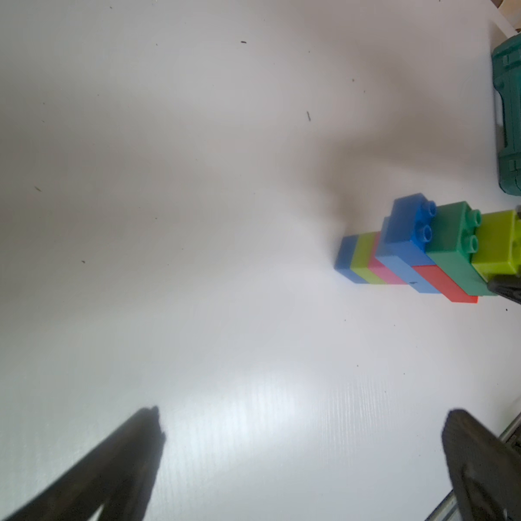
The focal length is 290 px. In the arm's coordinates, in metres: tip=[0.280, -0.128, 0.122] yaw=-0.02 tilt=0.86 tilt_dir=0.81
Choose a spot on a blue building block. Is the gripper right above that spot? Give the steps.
Blue building block: pixel (406, 256)
Spot straight below the gripper: (193, 362)
Gap right in the image ≈ 0.120 m
Gap up in the image ≈ 0.063 m
Image right, in the arm's axes = (cos(yaw), sin(yaw)) = (cos(-0.02), sin(-0.02)) = (1.000, -0.020)
Image up, in the arm's axes = (-sin(yaw), cos(yaw)) = (0.020, 1.000)
Move = gap right × image right + gap up × image up = 0.120 × (1.000, -0.020) + 0.063 × (0.020, 1.000) = (0.121, 0.061) m
Goal = tip + move = (0.280, -0.128) + (0.121, 0.061) = (0.401, -0.067) m
Length of the move = √(0.121² + 0.061²) = 0.136 m
Lined up (within 0.02 m)? 0.136 ≥ 0.02, so no
